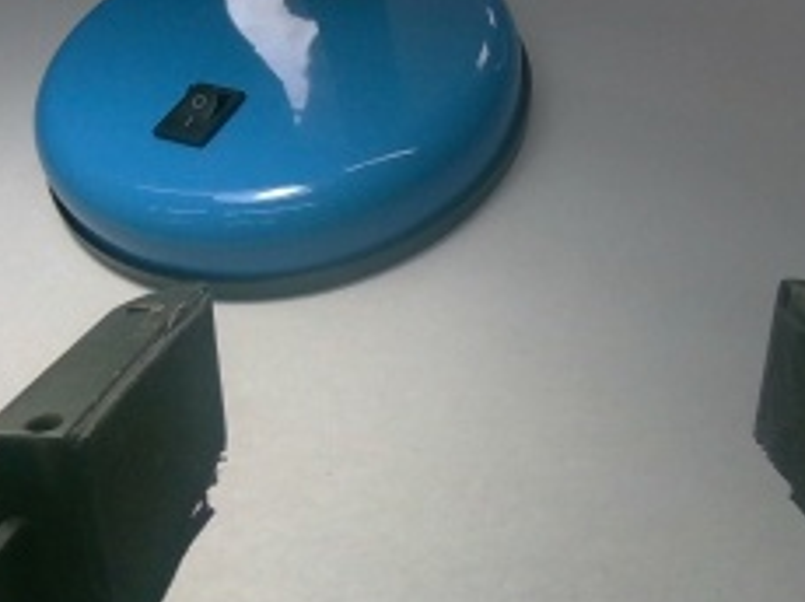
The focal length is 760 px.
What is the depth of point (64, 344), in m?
0.186
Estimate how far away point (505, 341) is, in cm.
17.5
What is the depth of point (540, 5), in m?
0.250
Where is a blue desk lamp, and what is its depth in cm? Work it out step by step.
Pixel: (285, 89)
Opposite edges: (50, 187), (515, 32)
Size in pixels = sqrt((515 - 50)**2 + (187 - 32)**2) = 490 px
True size ~ 12.9 cm
Depth = focal length * true size / size in pixels = 760 * 12.9 / 490 = 20.0 cm
